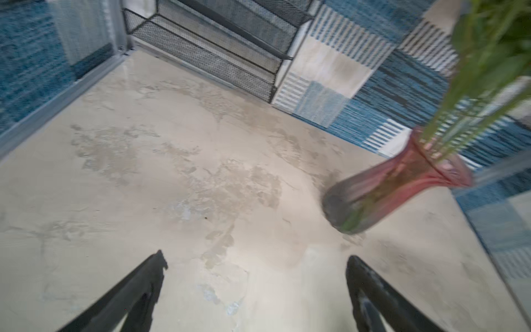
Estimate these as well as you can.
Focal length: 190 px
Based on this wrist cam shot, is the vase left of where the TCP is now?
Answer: no
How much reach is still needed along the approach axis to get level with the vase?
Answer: Something like 21.2 cm.
